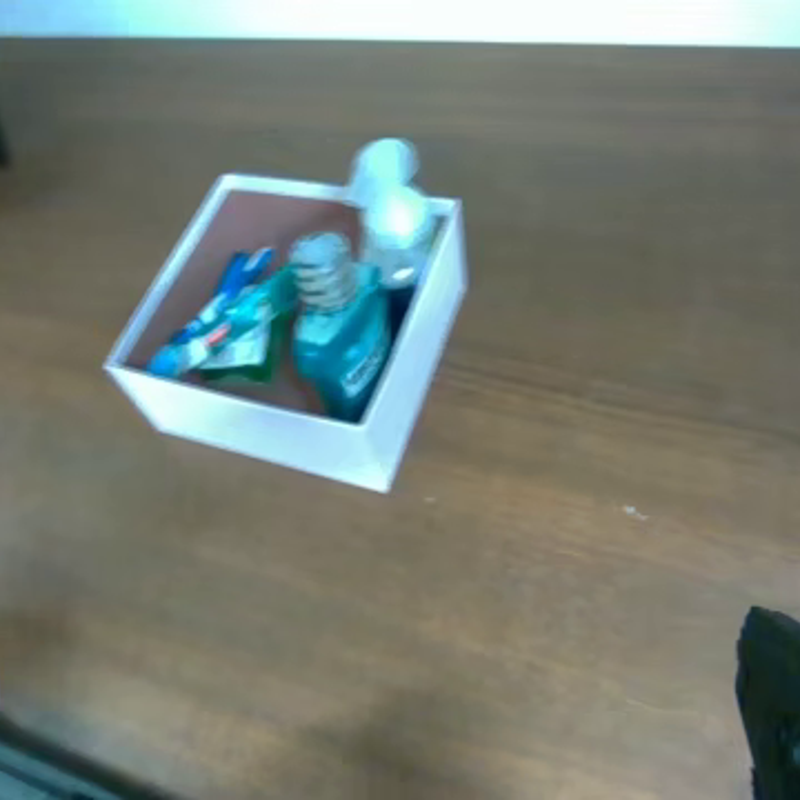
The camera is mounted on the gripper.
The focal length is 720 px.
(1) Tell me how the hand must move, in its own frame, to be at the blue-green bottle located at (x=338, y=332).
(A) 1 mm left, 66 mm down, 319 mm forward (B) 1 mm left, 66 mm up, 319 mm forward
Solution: (A) 1 mm left, 66 mm down, 319 mm forward
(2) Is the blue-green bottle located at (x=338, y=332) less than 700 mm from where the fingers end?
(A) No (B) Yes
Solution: (B) Yes
